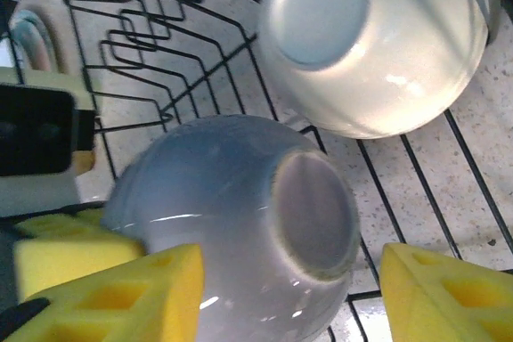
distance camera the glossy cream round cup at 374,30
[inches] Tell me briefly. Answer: Around 5 inches.
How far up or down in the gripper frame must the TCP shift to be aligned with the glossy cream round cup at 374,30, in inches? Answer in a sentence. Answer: Moving 2 inches up aligns it.
